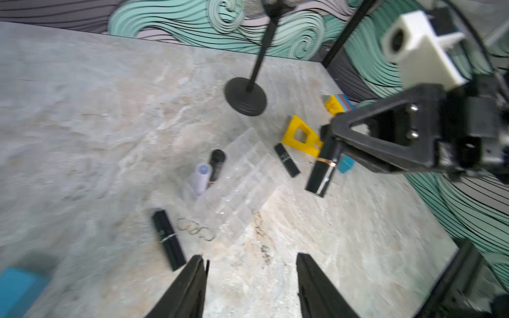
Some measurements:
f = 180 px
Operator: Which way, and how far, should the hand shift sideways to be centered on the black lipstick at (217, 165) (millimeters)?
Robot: 42 millimeters to the left
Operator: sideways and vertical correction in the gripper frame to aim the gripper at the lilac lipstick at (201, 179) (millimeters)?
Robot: 58 millimeters to the left, 22 millimeters down
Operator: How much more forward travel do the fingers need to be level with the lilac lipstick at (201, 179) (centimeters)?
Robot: 11.4 centimeters
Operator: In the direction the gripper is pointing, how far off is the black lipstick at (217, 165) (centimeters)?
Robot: 13.6 centimeters
